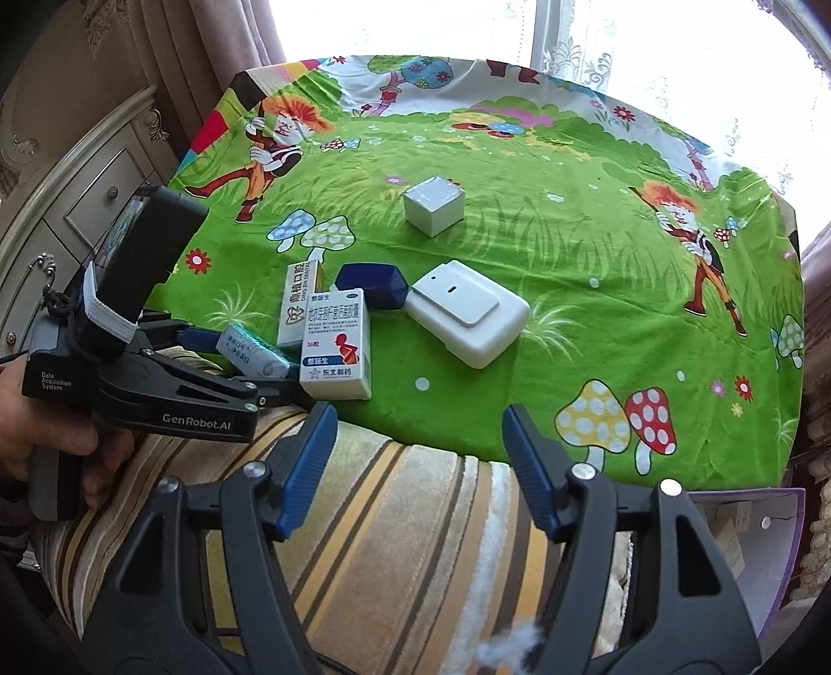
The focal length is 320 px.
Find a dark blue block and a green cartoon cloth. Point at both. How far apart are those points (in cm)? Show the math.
Dark blue block: pixel (385, 286), depth ≈ 22.1 cm
Green cartoon cloth: pixel (653, 263), depth ≈ 27.2 cm
Gap across the image ≈ 27.7 cm
Depth gap = 27.2 - 22.1 = 5.1 cm
Straight-line distance = sqrt(gap across the image^2 + depth gap^2) = sqrt(27.7^2 + 5.1^2) = 28.2 cm
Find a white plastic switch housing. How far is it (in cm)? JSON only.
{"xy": [477, 317], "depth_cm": 21.5}
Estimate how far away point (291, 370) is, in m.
0.195
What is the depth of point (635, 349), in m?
0.225
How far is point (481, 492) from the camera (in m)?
0.145
